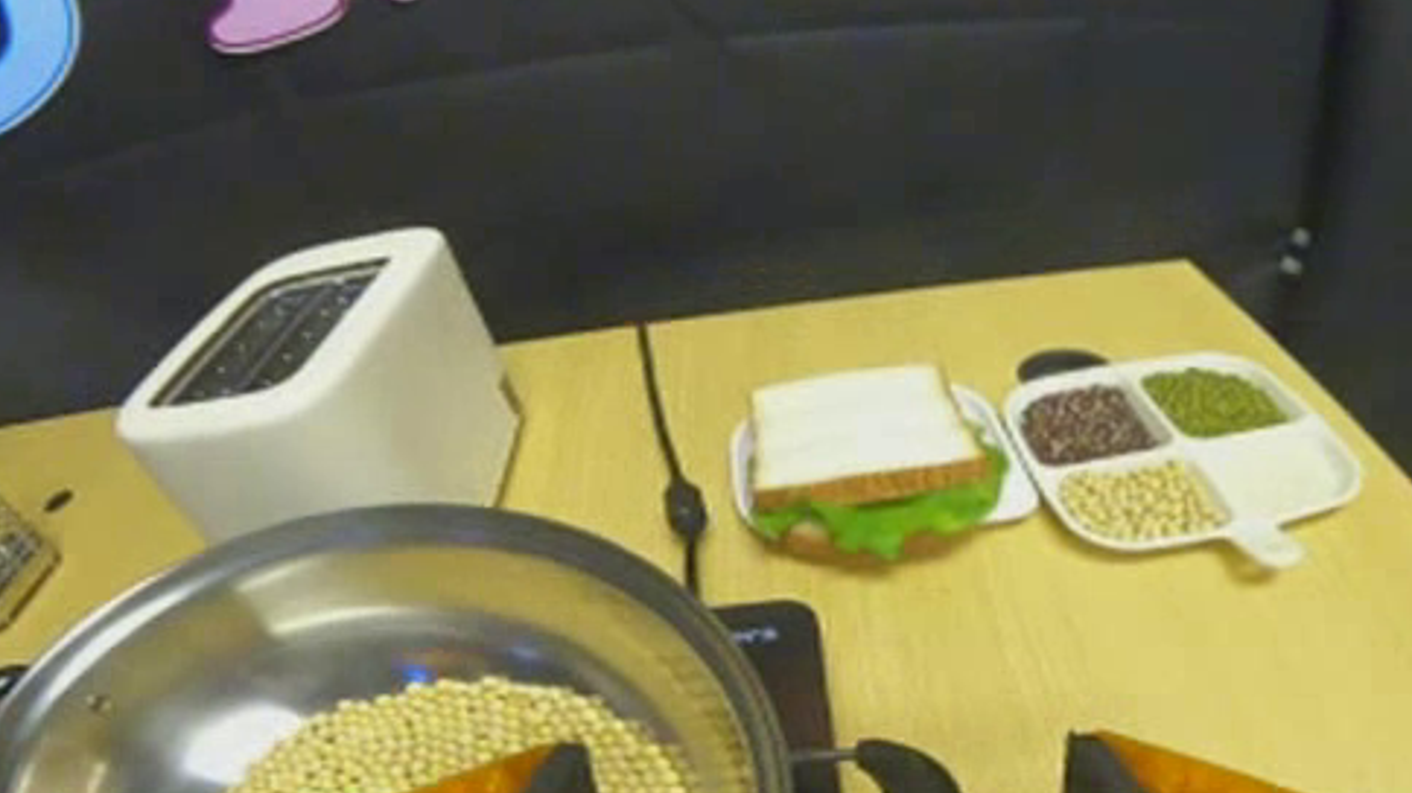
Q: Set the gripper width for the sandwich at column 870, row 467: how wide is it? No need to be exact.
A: 0.11 m
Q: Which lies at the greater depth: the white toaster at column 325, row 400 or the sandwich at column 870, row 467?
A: The sandwich
